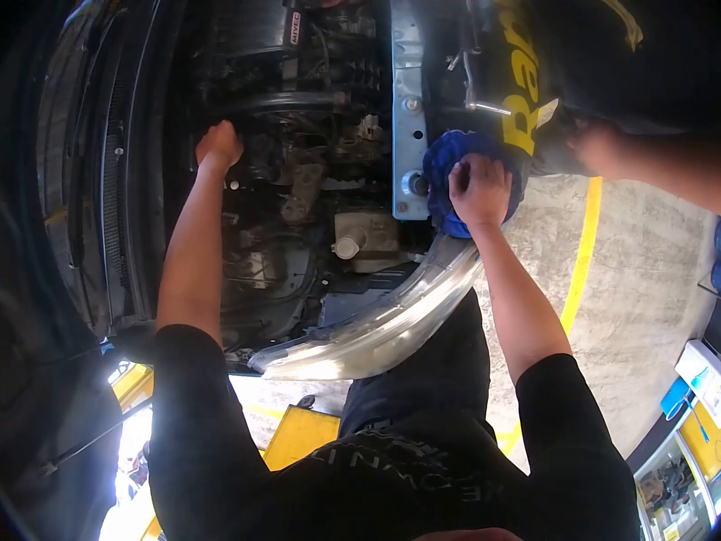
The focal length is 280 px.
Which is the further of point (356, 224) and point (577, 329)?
point (577, 329)

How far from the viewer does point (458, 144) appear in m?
0.420

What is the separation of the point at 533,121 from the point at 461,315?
501mm

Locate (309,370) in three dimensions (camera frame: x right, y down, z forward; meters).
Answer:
(-0.103, 0.197, 0.522)

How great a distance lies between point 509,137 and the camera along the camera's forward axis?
39.6 centimetres

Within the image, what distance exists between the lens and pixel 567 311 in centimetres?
121.4

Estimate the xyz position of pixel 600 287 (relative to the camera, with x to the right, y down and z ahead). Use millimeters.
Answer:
(1366, 90, 1137)

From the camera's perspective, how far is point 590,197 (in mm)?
1014

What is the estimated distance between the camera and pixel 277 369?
52.5cm

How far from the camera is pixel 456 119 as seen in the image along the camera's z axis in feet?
1.343

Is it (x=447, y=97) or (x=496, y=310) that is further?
(x=447, y=97)

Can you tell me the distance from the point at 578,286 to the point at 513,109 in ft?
4.164

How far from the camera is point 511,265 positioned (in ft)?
1.133

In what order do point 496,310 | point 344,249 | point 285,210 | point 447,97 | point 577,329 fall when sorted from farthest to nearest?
point 577,329
point 285,210
point 344,249
point 447,97
point 496,310

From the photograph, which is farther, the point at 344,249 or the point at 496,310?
the point at 344,249

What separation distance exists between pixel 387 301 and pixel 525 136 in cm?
40.1

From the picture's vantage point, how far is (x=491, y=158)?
15.42 inches

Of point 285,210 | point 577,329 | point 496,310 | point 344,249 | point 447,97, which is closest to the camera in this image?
point 496,310

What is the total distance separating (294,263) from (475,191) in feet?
1.546

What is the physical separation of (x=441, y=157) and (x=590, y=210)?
119.1 centimetres

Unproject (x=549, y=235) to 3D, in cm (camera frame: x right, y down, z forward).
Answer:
(92.0, -17.4, 111.8)

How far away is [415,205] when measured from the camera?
46.6 cm

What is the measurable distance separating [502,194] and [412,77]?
0.257 meters
